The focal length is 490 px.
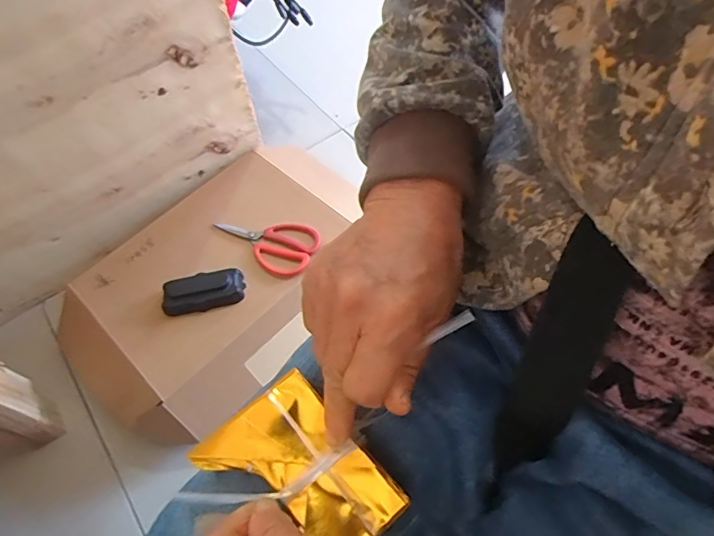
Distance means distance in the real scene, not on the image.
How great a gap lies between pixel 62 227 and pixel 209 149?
237 millimetres

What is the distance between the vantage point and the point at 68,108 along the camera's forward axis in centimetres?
58.4

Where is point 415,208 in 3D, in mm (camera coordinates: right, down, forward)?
(31, -31, 261)

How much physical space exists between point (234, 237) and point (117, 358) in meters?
0.225

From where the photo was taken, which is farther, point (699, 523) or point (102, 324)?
point (102, 324)

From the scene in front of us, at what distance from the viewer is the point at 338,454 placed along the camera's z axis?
0.269m

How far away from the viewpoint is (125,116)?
63.7cm

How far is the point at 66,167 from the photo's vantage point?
2.105ft

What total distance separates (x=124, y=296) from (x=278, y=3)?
22.54 inches

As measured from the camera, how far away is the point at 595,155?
17.3cm

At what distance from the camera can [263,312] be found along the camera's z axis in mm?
651

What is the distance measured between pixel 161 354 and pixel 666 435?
0.552 meters

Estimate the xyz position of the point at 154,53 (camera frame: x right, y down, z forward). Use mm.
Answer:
(-245, -260, 598)

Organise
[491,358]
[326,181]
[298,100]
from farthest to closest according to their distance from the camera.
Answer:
[298,100], [326,181], [491,358]

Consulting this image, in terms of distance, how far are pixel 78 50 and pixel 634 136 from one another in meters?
0.586

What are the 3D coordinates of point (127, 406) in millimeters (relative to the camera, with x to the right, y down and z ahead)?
(-288, 175, 622)

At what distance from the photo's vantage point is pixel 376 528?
256mm

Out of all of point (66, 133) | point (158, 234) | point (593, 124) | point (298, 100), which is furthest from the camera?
point (298, 100)

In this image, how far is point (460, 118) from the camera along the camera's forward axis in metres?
0.283

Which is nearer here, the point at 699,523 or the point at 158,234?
the point at 699,523

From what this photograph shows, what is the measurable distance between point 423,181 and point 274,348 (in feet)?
1.449

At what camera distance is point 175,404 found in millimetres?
598
